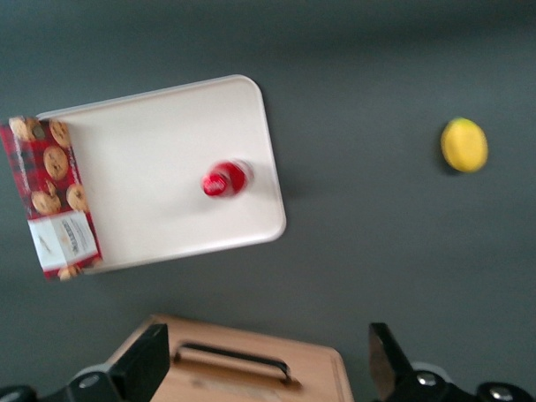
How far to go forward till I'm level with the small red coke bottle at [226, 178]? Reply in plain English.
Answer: To be level with the small red coke bottle at [226, 178], the gripper must still advance 29 cm.
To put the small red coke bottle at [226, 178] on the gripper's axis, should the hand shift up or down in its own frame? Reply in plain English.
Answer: In the gripper frame, pointing straight at the small red coke bottle at [226, 178] requires the gripper to move up.
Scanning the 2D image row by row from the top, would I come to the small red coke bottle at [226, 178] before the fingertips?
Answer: Yes.
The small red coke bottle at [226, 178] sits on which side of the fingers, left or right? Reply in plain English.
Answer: Relative to the gripper, the small red coke bottle at [226, 178] is on the left.
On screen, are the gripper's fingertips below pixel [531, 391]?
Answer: No.
